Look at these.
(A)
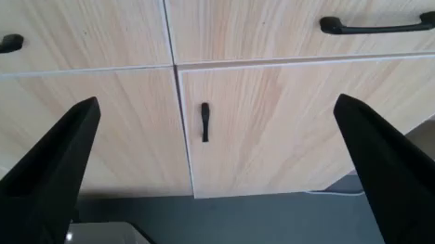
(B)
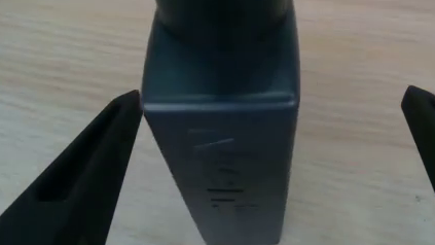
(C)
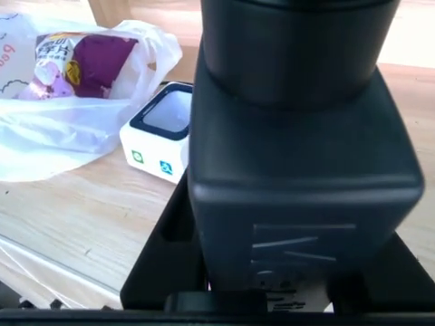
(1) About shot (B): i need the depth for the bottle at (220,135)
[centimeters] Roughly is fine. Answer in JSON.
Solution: {"answer_cm": 8}
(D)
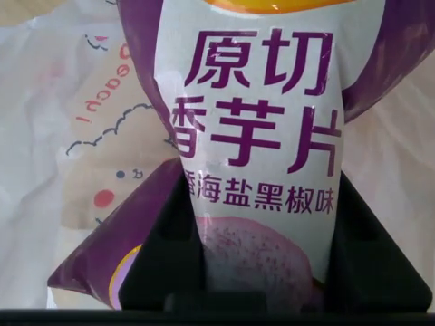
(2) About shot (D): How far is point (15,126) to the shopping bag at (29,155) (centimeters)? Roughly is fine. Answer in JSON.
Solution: {"answer_cm": 5}
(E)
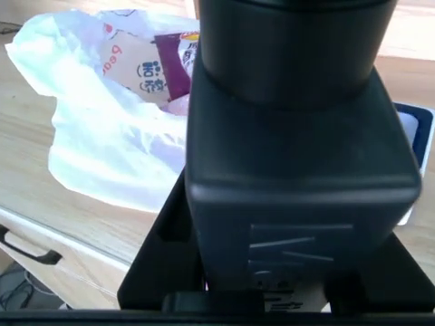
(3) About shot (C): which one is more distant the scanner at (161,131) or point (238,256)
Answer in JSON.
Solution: {"answer": "scanner at (161,131)"}
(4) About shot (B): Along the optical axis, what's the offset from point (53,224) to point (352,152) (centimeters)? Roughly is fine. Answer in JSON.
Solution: {"answer_cm": 10}
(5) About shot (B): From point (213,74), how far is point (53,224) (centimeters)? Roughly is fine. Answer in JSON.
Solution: {"answer_cm": 5}
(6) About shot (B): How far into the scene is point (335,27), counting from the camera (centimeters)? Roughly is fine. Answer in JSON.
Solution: {"answer_cm": 23}
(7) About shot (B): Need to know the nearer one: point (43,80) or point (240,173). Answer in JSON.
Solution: {"answer": "point (240,173)"}
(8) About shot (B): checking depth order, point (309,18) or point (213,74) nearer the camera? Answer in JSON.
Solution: {"answer": "point (213,74)"}
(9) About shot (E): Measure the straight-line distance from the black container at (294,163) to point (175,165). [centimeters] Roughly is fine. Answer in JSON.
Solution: {"answer_cm": 24}
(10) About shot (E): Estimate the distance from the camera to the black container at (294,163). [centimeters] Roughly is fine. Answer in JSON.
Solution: {"answer_cm": 5}
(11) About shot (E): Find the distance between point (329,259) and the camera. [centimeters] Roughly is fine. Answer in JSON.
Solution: {"answer_cm": 7}
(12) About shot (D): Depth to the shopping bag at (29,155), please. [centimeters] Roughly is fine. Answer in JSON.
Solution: {"answer_cm": 31}
